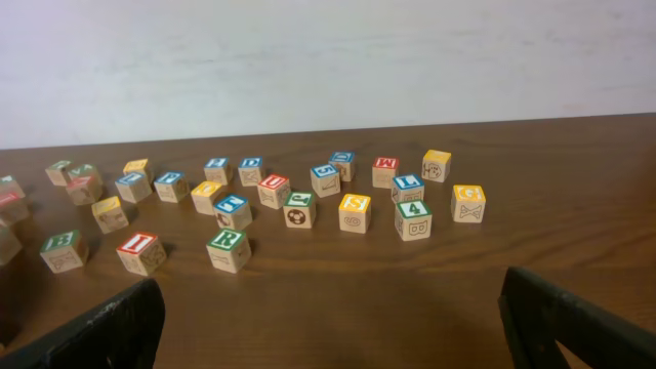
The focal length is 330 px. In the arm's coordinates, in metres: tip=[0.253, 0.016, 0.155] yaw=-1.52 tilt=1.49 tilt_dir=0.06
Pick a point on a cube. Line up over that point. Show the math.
Cube: at (356, 203)
Where the gripper would land: below the image
Error right in the image ≈ 0.021 m
Error up in the image ≈ 0.239 m
Image right, in the arm's axes = (cos(yaw), sin(yaw)) = (cos(-1.52), sin(-1.52)) = (0.051, -0.999)
Image up, in the arm's axes = (-sin(yaw), cos(yaw)) = (0.999, 0.051)
Move = error right × image right + error up × image up = 0.021 × (0.051, -0.999) + 0.239 × (0.999, 0.051) = (0.240, -0.009) m
Target = tip + move = (0.253, 0.016) + (0.240, -0.009) = (0.493, 0.007) m
Length of the move = √(0.240² + (-0.009)²) = 0.240 m
Already lined up (within 0.02 m)? 0.240 ≥ 0.02, so no
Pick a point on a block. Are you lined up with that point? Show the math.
Block: at (141, 254)
Where the gripper would land: below the image
Error right in the image ≈ -0.195 m
Error up in the image ≈ 0.182 m
Image right, in the arm's axes = (cos(yaw), sin(yaw)) = (cos(-1.52), sin(-1.52)) = (0.051, -0.999)
Image up, in the arm's axes = (-sin(yaw), cos(yaw)) = (0.999, 0.051)
Move = error right × image right + error up × image up = -0.195 × (0.051, -0.999) + 0.182 × (0.999, 0.051) = (0.172, 0.204) m
Target = tip + move = (0.253, 0.016) + (0.172, 0.204) = (0.425, 0.220) m
Length of the move = √(0.172² + 0.204²) = 0.267 m
Lined up (within 0.02 m)? 0.267 ≥ 0.02, so no
